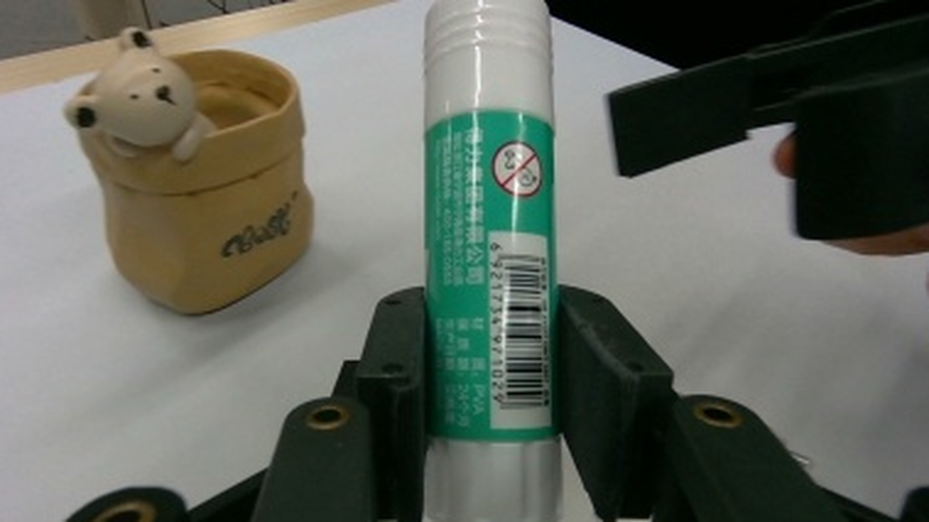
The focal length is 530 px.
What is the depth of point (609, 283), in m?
0.262
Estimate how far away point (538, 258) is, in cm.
8.4
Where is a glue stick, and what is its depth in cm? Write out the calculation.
Pixel: (491, 280)
Opposite edges: (427, 265), (555, 265)
Size in pixels = 555 − 427 = 128 px
True size ≈ 2.1 cm
Distance from the camera = focal length × true size / size in pixels = 530 × 2.1 / 128 = 8.7 cm
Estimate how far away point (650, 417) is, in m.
0.067
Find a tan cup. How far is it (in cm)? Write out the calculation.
Pixel: (209, 214)
Opposite edges: (106, 207), (302, 154)
Size in pixels = √((302 − 106)² + (207 − 154)²) = 203 px
True size ≈ 7.3 cm
Distance from the camera = focal length × true size / size in pixels = 530 × 7.3 / 203 = 19.1 cm
